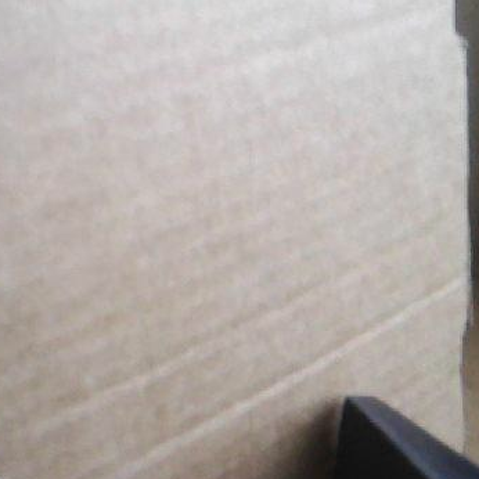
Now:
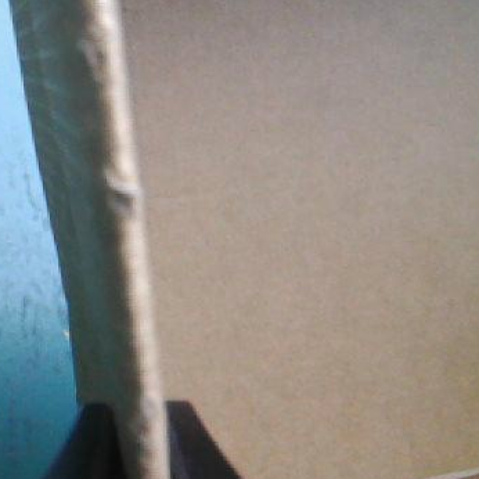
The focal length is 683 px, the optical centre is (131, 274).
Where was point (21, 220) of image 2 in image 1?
out of view
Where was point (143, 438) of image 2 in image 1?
moved
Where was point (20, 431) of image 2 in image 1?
out of view
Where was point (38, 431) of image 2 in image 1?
out of view
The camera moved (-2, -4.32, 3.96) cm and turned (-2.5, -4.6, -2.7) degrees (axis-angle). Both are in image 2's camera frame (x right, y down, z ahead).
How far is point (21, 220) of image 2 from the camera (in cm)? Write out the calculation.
In image 1: out of view, so can't triangulate
Estimated depth ≈ 35.8 cm
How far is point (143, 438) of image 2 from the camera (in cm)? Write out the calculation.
In image 1: it moved, so can't triangulate
Estimated depth ≈ 9.5 cm
